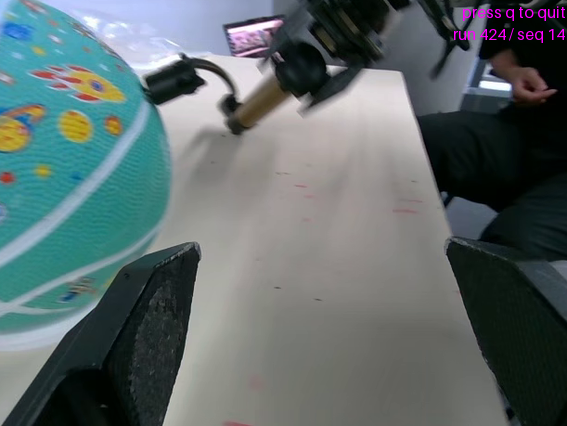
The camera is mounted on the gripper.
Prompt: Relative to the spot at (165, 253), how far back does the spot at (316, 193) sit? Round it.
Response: ~10 inches.

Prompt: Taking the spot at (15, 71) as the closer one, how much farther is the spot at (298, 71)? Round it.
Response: ~5 inches.

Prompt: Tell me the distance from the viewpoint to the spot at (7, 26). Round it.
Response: ~6 inches.

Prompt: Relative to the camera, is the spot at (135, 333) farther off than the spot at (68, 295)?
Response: No.

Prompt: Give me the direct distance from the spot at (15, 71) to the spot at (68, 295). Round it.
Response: ~4 inches.

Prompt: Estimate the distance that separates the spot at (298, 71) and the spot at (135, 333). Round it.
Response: ~10 inches.

